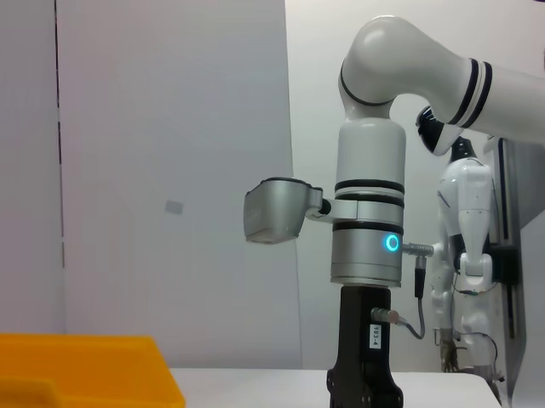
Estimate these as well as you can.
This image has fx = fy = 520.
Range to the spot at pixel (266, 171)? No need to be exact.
0.86 metres.
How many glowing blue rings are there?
There is one glowing blue ring.
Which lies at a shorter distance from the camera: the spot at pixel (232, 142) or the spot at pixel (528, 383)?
The spot at pixel (232, 142) sits closer.
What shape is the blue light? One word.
Ring
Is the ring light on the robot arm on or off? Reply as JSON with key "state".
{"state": "on"}
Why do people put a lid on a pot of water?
A lid traps heat so the water boils faster.
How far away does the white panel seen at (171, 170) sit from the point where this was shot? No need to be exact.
About 0.87 metres from the camera.
